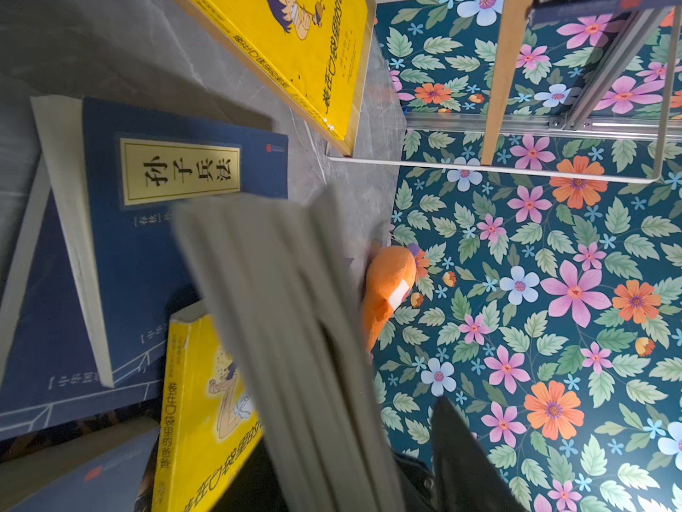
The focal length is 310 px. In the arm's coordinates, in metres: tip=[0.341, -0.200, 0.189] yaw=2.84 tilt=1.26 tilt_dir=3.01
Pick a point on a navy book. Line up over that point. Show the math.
Navy book: at (41, 384)
Spot straight below the gripper: (49, 330)
Gap right in the picture ≈ -0.009 m
Gap up in the picture ≈ -0.019 m
Picture right, in the arm's axes = (cos(yaw), sin(yaw)) = (cos(2.84), sin(2.84)) = (-0.955, 0.297)
Picture up, in the arm's axes = (-sin(yaw), cos(yaw)) = (-0.297, -0.955)
Move = gap right × picture right + gap up × picture up = -0.009 × (-0.955, 0.297) + (-0.019) × (-0.297, -0.955) = (0.014, 0.015) m
Goal = tip + move = (0.341, -0.200) + (0.014, 0.015) = (0.355, -0.185) m
Length of the move = √(0.014² + 0.015²) = 0.021 m
Lined up before the move (within 0.02 m)? 0.021 ≥ 0.02, so no
